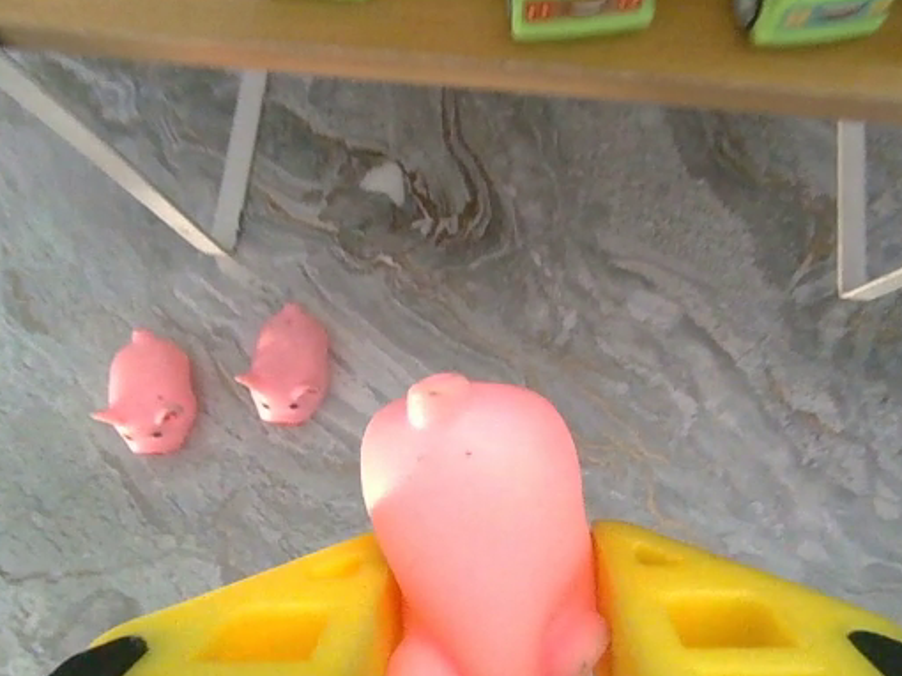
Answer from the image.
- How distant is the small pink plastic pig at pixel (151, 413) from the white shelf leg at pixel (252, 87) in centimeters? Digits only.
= 15.7
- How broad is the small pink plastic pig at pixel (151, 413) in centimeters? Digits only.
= 3.6
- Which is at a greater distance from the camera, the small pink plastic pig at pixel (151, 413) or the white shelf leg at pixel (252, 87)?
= white shelf leg
